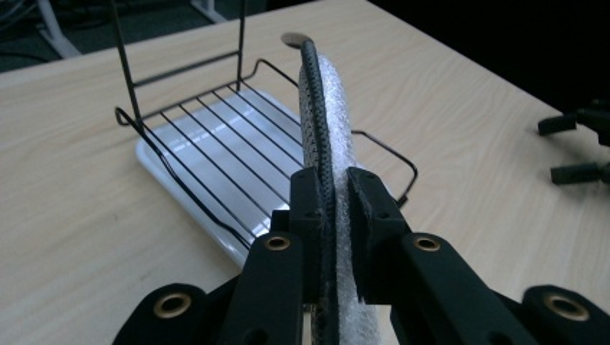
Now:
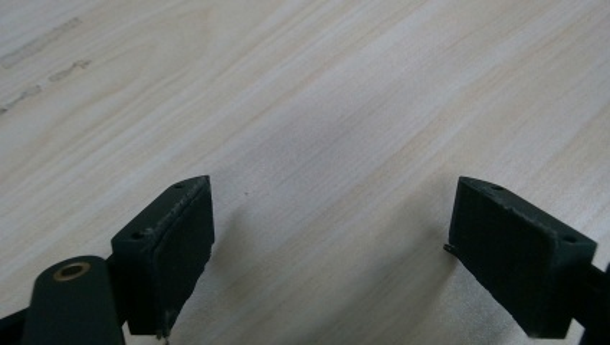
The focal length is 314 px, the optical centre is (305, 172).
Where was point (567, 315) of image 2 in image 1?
on the gripper
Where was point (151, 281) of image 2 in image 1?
on the gripper
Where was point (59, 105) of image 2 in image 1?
out of view
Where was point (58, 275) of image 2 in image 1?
on the gripper
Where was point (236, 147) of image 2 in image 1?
out of view
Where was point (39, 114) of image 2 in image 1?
out of view
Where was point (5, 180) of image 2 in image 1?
out of view
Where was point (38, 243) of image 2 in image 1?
out of view
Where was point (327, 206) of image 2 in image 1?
out of view
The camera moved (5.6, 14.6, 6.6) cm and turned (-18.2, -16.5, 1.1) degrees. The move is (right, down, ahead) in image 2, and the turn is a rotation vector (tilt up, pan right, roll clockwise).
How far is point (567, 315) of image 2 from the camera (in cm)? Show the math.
Match in image 1: it moves with the camera, so can't triangulate
Estimated depth ≈ 6.3 cm
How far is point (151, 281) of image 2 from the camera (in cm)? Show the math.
Match in image 1: it moves with the camera, so can't triangulate
Estimated depth ≈ 6.1 cm
